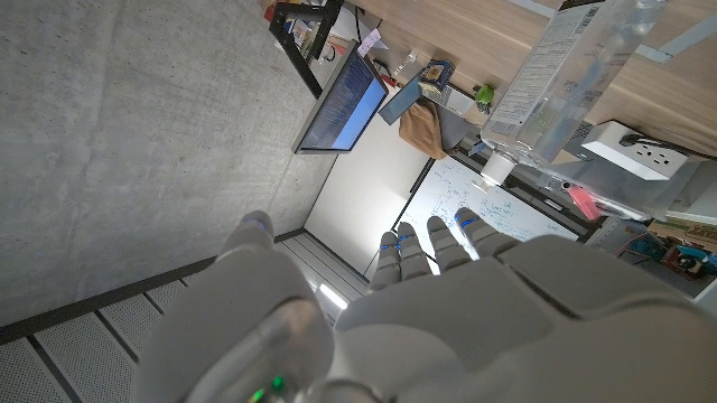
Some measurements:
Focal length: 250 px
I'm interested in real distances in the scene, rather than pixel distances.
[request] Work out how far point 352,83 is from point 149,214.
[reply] roughly 118.3 centimeters
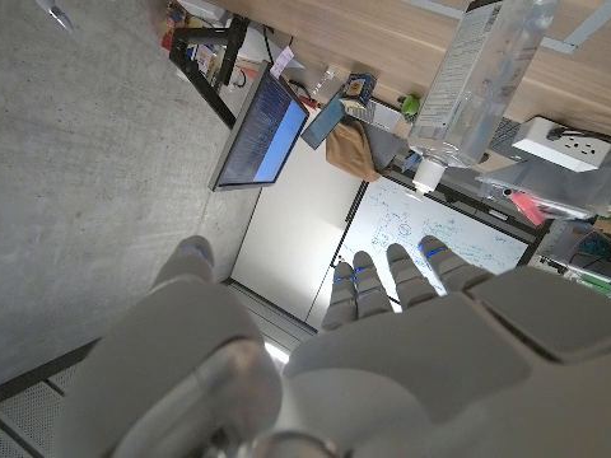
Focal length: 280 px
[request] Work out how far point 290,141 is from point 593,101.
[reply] roughly 110.1 centimeters
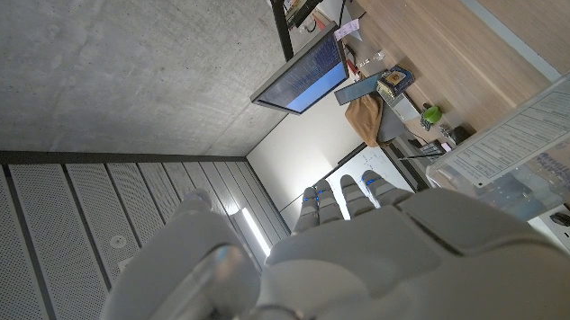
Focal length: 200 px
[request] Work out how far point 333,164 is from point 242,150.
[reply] roughly 120.6 centimeters
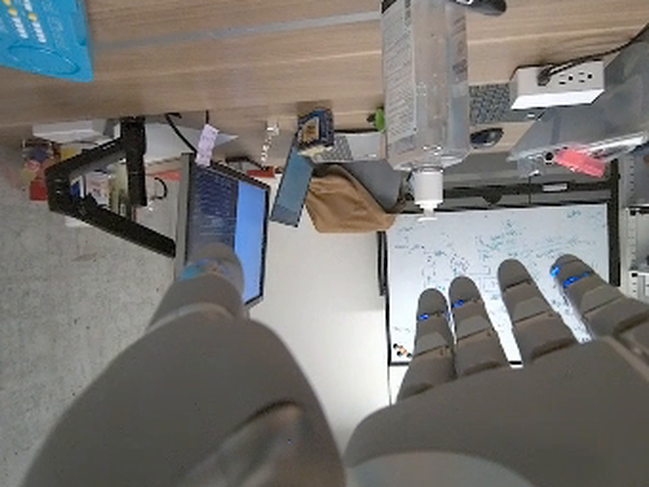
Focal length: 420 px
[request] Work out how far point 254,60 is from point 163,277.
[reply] roughly 154.0 centimeters
